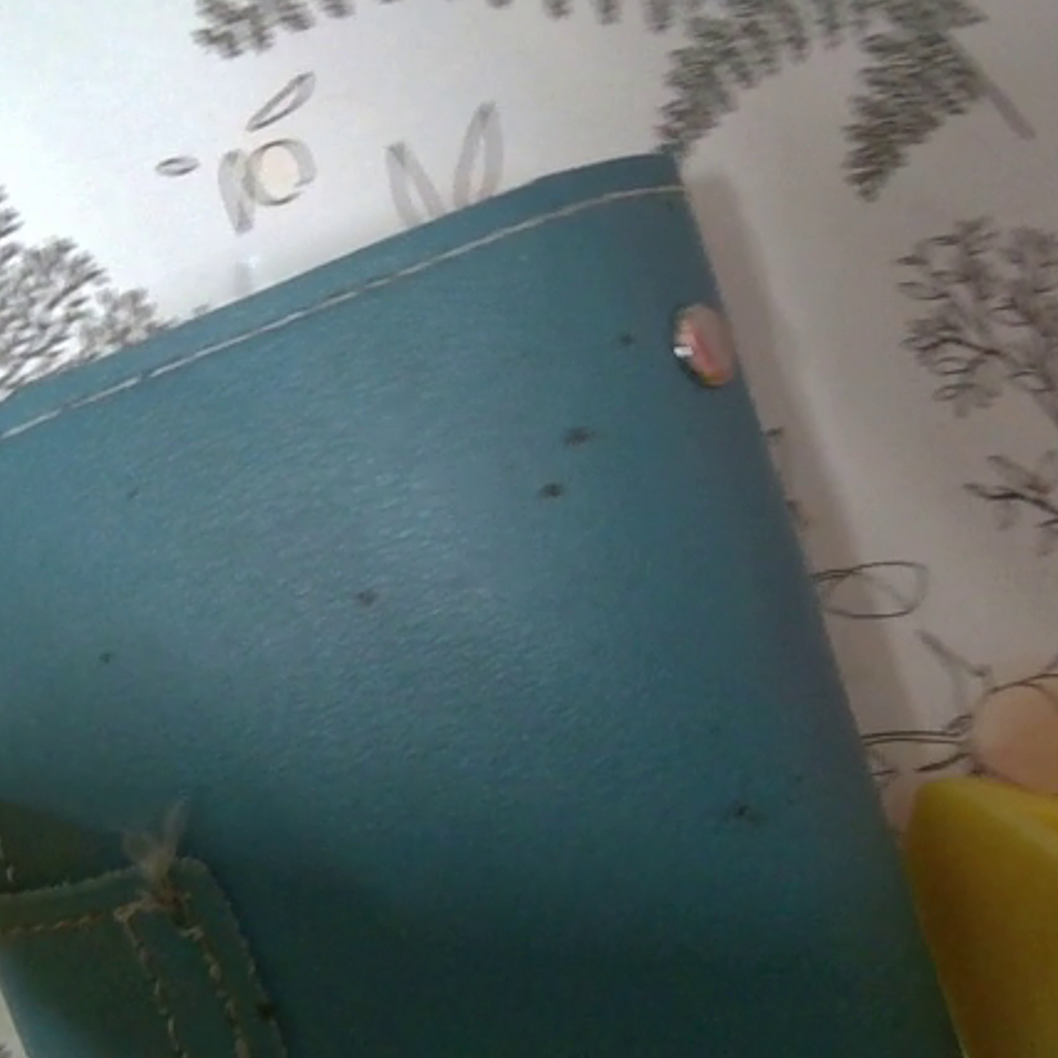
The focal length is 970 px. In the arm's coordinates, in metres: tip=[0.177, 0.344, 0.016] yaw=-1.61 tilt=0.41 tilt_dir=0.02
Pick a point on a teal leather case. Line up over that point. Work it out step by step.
Teal leather case: at (417, 665)
Where the gripper would land: (435, 833)
Gap right in the picture ~ -0.002 m
Gap up in the picture ~ 0.020 m
Picture right, in the arm's axes = (cos(yaw), sin(yaw)) = (cos(-1.61), sin(-1.61)) = (-0.039, -0.999)
Picture up, in the arm's axes = (-sin(yaw), cos(yaw)) = (0.999, -0.039)
Move = gap right * picture right + gap up * picture up = -0.002 * (-0.039, -0.999) + 0.020 * (0.999, -0.039) = (0.020, 0.001) m
Goal = tip + move = (0.177, 0.344) + (0.020, 0.001) = (0.197, 0.345) m
Distance to move = sqrt(0.020**2 + 0.001**2) = 0.02002 m
Lined up before moving (within 0.02 m)? 0.02002 >= 0.02, so no
